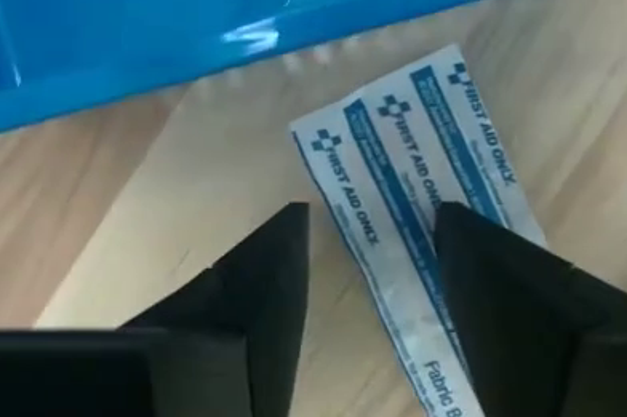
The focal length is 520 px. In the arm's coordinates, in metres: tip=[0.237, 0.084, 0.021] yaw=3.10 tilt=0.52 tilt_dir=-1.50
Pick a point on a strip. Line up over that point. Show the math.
Strip: pixel (415, 173)
Going straight down, the gripper lands at: (377, 229)
Offset right in the image ≈ 0.009 m
Offset up in the image ≈ 0.011 m
Image right, in the arm's axes = (cos(yaw), sin(yaw)) = (cos(3.10), sin(3.10)) = (-0.999, 0.042)
Image up, in the arm's axes = (-sin(yaw), cos(yaw)) = (-0.042, -0.999)
Move = offset right · image right + offset up · image up = 0.009 · (-0.999, 0.042) + 0.011 · (-0.042, -0.999) = (-0.009, -0.011) m
Target = tip + move = (0.237, 0.084) + (-0.009, -0.011) = (0.228, 0.073) m
Distance to move = √((-0.009)² + (-0.011)²) = 0.014 m
Already lined up (within 0.02 m)? 0.014 < 0.02, so yes
